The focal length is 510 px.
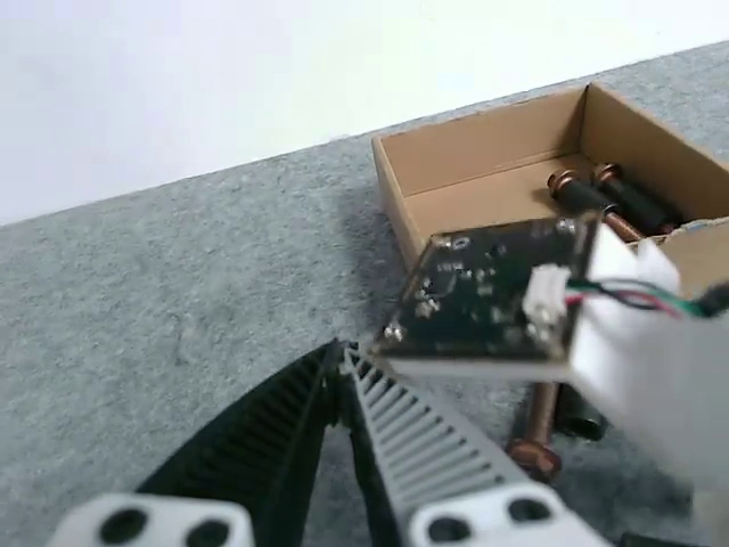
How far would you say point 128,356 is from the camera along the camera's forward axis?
0.296 metres

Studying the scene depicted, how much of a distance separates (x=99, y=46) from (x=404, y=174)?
0.246 m

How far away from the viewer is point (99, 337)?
1.026 ft

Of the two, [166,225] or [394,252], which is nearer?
[394,252]

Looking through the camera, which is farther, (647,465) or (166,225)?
(166,225)

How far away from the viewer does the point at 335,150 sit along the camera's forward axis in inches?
17.26

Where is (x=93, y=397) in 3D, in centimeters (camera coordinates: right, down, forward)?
(-14.5, 6.6, 27.7)

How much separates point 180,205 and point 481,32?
28.1 cm

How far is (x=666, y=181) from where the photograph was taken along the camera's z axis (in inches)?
10.96

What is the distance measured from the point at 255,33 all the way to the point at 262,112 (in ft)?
0.202

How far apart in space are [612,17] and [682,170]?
0.755 feet

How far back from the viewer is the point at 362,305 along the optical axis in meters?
0.289

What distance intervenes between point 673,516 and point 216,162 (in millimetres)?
405

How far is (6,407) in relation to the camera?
11.19 inches

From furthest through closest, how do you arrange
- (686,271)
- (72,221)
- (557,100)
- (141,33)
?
1. (72,221)
2. (141,33)
3. (557,100)
4. (686,271)

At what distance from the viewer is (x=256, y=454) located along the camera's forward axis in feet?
0.298

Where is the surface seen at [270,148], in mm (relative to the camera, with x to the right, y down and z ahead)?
(-83, -110, 451)

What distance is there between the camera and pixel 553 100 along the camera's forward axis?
0.332 metres

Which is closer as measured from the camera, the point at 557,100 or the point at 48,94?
the point at 557,100

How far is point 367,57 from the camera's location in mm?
415

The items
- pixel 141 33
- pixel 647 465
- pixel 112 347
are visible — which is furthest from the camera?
pixel 141 33

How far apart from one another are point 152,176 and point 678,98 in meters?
0.430

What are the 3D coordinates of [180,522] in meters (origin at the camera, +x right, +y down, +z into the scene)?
(-0.025, 0.034, 0.070)
